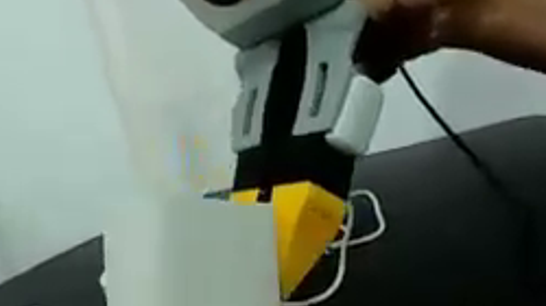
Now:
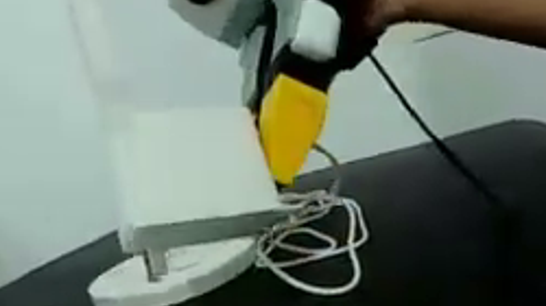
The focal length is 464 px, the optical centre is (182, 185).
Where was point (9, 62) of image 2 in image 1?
[19, 55]
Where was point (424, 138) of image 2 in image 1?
[441, 133]
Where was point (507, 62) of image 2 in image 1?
hidden
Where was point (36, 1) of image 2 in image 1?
out of view
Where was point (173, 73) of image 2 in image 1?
[184, 68]
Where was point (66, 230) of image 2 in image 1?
[74, 225]
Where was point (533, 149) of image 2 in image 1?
out of view
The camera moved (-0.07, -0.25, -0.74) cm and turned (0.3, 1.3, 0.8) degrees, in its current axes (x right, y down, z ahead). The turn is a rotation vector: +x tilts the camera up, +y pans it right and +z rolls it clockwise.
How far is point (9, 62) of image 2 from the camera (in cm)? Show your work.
Match in image 1: (19, 55)
Lens distortion: too large to triangulate
Depth ≈ 68.9 cm
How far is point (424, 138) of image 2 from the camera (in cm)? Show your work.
Match in image 1: (441, 133)
Lens distortion: too large to triangulate
Depth ≈ 62.1 cm
